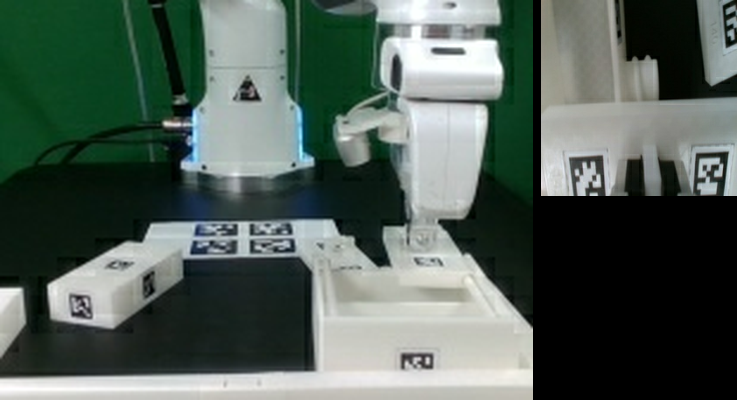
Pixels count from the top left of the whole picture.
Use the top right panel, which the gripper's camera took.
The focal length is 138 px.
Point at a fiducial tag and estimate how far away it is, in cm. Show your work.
Location: (585, 175)
Endpoints: (567, 173), (607, 172)
Span in the image = √((607 − 567)² + (173 − 172)²) = 40 px
Real span ≈ 2.2 cm
Depth = focal length × real span / span in the image = 138 × 2.2 / 40 = 7.6 cm
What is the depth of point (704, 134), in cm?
7.3
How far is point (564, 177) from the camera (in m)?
0.076
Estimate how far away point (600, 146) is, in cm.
7.4
